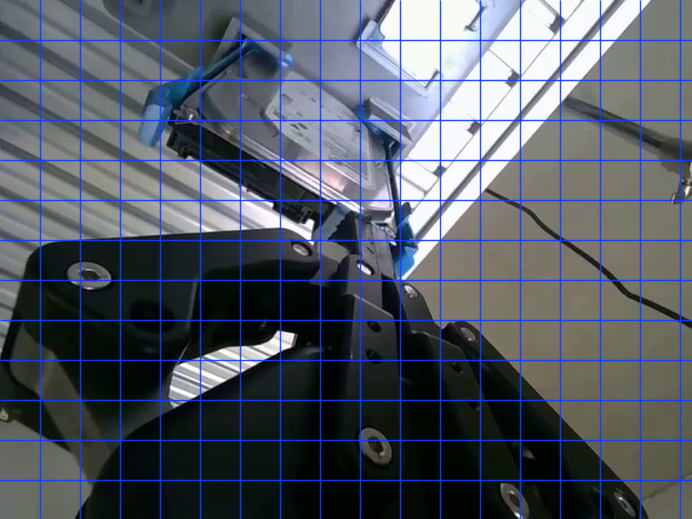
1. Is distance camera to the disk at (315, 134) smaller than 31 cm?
Yes.
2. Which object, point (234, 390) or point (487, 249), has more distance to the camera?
Between point (234, 390) and point (487, 249), the greater distance from the camera belongs to point (487, 249).
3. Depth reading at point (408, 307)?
The picture puts point (408, 307) at a depth of 11.7 cm.
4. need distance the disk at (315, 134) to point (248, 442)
In the real scene, the disk at (315, 134) and point (248, 442) are separated by 15.6 cm, point to point.
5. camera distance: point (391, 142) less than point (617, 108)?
Yes.
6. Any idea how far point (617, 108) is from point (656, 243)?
From point (617, 108) to point (656, 243) it is 50.6 cm.
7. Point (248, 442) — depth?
The range from the camera to point (248, 442) is 6.5 cm.
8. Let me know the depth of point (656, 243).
The estimated depth of point (656, 243) from the camera is 132.7 cm.
